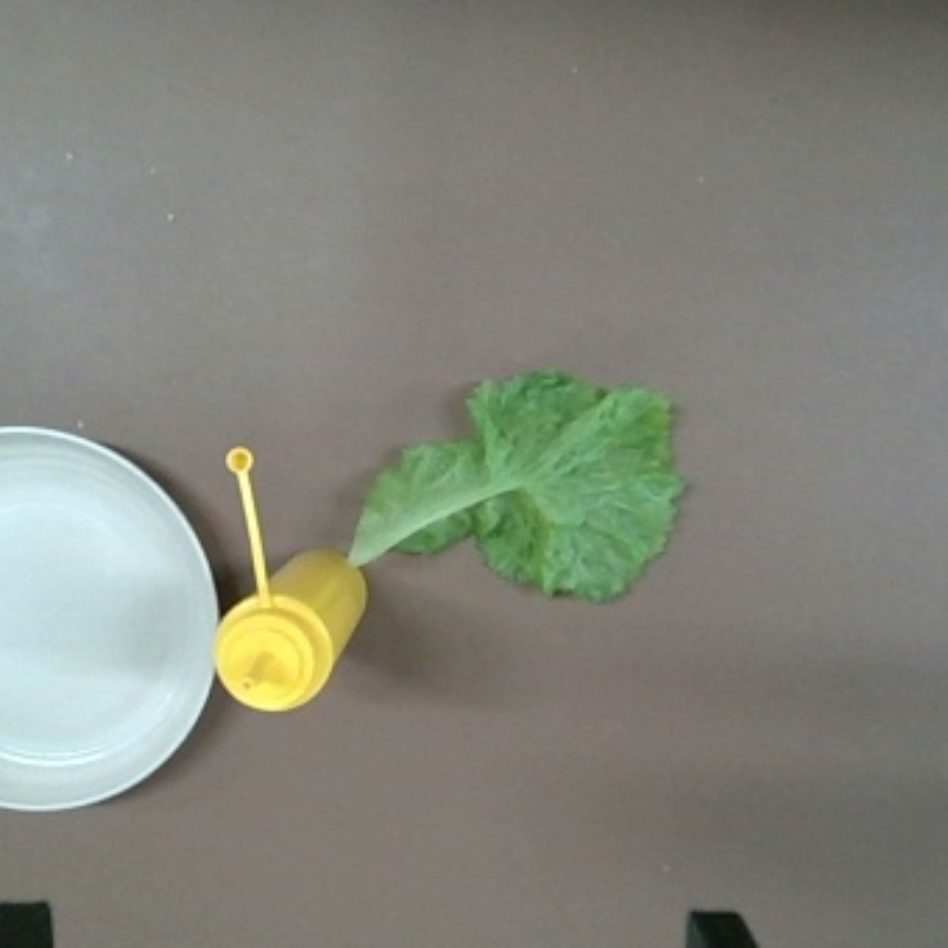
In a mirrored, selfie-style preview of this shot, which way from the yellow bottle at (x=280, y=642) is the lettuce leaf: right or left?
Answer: left
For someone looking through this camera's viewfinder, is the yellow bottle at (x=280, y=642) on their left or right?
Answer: left
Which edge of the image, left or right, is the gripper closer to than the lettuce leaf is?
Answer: left
